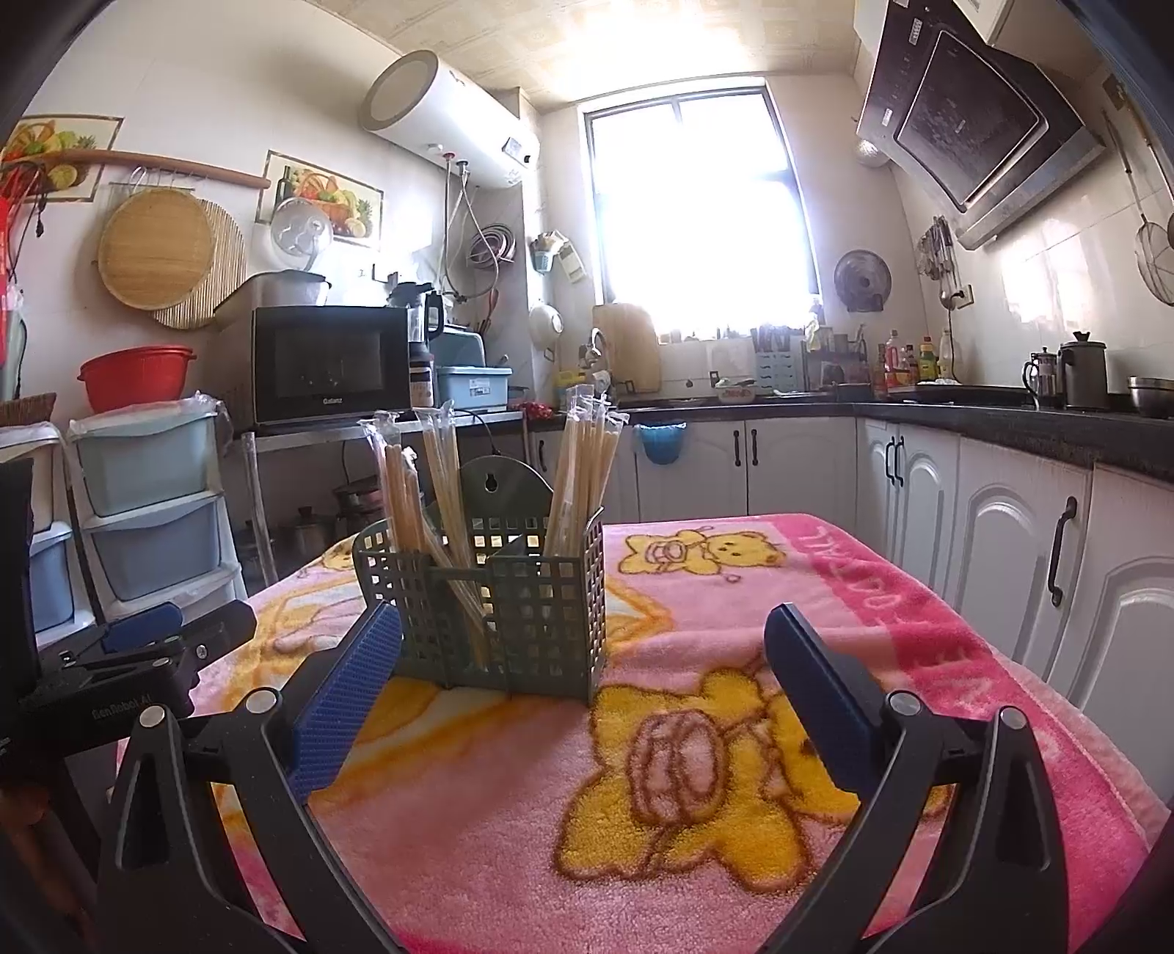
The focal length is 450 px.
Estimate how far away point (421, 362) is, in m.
1.260
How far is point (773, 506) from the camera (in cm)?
151.1
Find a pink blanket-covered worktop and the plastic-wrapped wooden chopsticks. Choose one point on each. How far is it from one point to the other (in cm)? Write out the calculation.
Pink blanket-covered worktop: pixel (770, 734), depth ≈ 21.9 cm
Plastic-wrapped wooden chopsticks: pixel (580, 470), depth ≈ 32.0 cm
Gap in the image plane ≈ 19.3 cm
Depth gap = 32.0 - 21.9 = 10.1 cm
Total distance = sqrt(gap in the image plane^2 + depth gap^2) = sqrt(19.3^2 + 10.1^2) = 21.8 cm
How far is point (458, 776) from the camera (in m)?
0.209
